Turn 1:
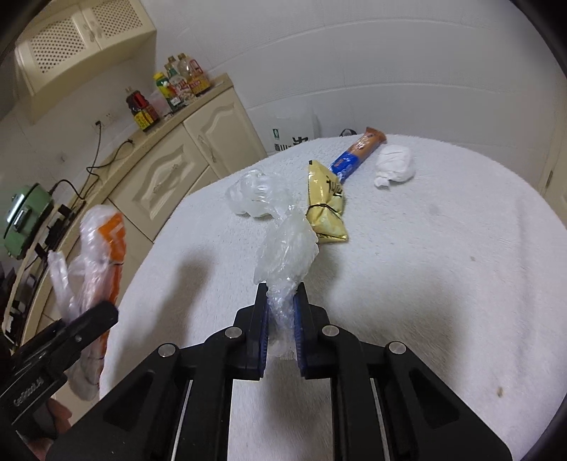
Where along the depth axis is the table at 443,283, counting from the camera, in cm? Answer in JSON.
{"estimate_cm": 11.0}
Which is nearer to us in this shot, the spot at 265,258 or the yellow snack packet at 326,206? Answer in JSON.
{"estimate": "spot at 265,258"}
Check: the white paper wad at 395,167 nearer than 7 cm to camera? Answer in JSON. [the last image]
{"estimate": false}
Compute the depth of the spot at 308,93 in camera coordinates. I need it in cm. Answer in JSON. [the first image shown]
{"estimate_cm": 84.6}
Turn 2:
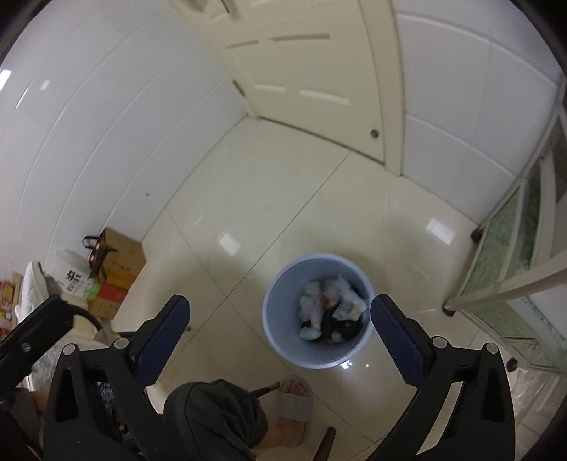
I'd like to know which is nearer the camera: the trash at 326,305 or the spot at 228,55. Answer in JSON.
{"estimate": "trash at 326,305"}
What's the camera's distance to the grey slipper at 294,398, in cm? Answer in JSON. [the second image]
{"estimate_cm": 52.9}
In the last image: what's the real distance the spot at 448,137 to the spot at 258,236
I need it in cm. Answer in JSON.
{"estimate_cm": 75.2}
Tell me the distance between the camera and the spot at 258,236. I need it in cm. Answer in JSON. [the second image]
{"estimate_cm": 87.1}
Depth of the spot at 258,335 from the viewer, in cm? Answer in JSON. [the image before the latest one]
{"estimate_cm": 7.9}
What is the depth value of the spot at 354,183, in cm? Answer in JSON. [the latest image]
{"estimate_cm": 79.3}
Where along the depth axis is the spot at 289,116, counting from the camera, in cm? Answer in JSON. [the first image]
{"estimate_cm": 97.3}
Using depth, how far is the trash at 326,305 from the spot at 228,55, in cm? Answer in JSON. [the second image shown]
{"estimate_cm": 110.0}
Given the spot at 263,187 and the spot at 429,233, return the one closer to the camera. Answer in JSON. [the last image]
{"estimate": "spot at 429,233"}
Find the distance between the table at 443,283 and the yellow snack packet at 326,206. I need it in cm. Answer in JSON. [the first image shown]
{"estimate_cm": 10.3}
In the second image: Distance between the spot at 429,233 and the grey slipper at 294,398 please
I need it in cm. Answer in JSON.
{"estimate_cm": 68.0}
